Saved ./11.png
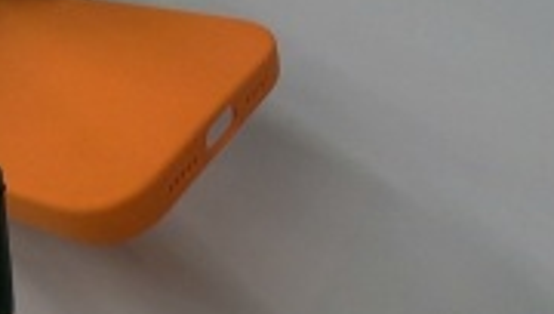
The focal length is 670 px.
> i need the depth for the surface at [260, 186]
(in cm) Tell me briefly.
About 23.9 cm from the camera.
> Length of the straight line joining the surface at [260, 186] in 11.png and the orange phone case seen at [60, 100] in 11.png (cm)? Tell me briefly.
My estimate is 9.6 cm.
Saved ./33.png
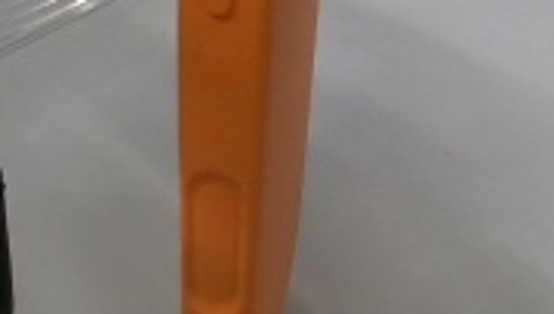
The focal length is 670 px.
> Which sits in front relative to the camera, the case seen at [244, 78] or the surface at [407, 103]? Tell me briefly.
the case seen at [244, 78]
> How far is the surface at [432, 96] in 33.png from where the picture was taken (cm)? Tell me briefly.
Somewhere near 24.0 cm.
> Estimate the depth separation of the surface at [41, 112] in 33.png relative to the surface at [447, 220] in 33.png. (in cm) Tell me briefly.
About 4.2 cm further away.
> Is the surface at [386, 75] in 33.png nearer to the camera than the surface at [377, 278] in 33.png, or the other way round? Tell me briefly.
The surface at [377, 278] in 33.png is nearer the lens.
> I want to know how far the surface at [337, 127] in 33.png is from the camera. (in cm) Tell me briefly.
It's roughly 23.2 cm from the lens.
